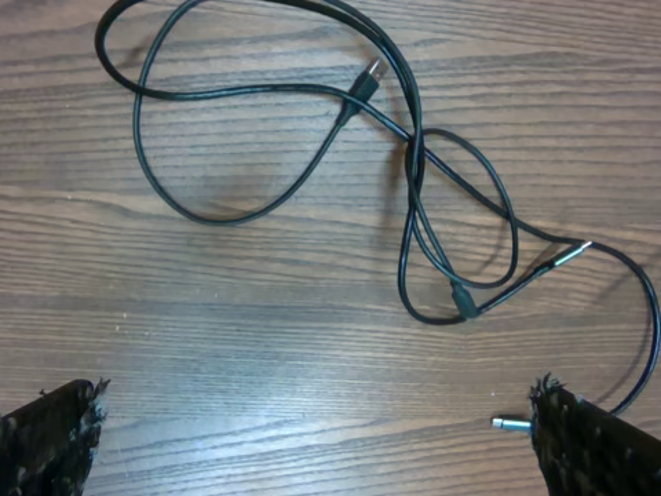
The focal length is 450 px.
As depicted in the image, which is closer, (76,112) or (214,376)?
(76,112)

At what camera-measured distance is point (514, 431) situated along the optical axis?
1.211ft

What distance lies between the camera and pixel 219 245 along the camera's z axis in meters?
0.311

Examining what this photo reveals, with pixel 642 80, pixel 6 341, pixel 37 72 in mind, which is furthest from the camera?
pixel 642 80

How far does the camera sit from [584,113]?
328 millimetres

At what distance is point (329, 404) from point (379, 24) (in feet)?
0.903

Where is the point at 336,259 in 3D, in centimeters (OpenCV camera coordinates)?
(0.4, 0.8, 32.4)

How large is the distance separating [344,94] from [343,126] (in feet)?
0.068

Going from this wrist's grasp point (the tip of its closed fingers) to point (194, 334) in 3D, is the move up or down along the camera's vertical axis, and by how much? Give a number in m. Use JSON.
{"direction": "down", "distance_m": 0.028}

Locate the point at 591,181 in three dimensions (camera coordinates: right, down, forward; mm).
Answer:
(196, -50, 338)

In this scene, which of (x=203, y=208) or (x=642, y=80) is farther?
(x=642, y=80)

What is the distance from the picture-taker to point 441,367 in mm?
350

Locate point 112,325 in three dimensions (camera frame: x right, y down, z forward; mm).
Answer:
(-154, 55, 312)

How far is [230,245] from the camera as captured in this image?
0.312 m

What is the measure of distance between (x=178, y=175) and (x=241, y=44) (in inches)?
3.76

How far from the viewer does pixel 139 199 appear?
0.982ft

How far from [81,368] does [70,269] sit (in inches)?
2.87

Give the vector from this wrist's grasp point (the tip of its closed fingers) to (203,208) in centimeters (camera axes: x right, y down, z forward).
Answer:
(-8.4, -6.1, 21.0)

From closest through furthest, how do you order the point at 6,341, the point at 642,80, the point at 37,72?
the point at 37,72
the point at 6,341
the point at 642,80

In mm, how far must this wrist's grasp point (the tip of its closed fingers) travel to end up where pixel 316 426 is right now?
271

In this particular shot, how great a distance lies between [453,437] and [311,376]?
129 millimetres

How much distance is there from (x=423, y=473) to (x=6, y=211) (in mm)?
366

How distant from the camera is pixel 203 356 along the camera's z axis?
324mm

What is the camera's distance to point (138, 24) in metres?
0.280

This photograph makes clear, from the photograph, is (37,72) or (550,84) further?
(550,84)

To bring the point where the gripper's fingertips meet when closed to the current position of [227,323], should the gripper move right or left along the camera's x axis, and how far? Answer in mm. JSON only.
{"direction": "left", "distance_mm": 71}

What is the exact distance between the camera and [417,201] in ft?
1.033
